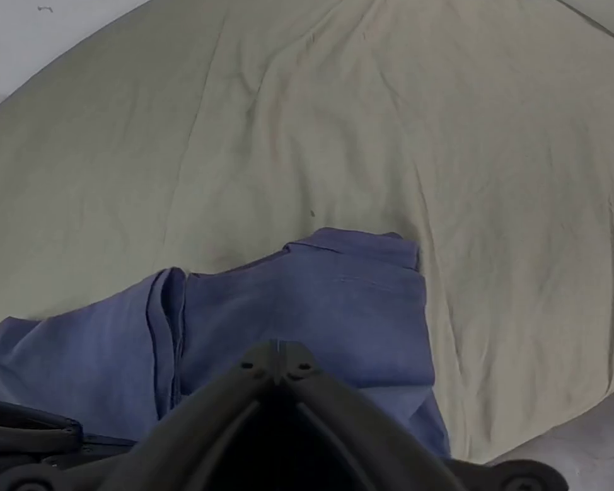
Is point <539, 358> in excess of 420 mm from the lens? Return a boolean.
false

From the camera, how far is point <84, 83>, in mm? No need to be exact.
577 mm

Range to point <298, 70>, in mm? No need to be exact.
361 mm

